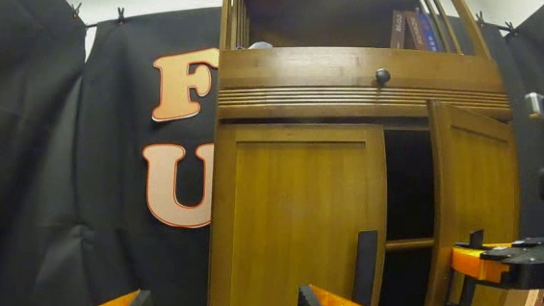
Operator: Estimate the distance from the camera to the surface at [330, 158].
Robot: 49.5 cm
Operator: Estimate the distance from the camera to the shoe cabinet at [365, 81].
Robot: 51.8 cm
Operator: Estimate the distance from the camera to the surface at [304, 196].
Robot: 48.3 cm
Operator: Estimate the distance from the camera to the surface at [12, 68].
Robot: 61.7 cm
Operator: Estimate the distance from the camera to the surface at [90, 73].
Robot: 106.7 cm
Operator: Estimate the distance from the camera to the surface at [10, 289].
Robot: 55.0 cm
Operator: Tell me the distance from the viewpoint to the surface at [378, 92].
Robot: 51.1 cm
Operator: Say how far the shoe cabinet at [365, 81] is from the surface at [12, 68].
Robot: 91.5 cm
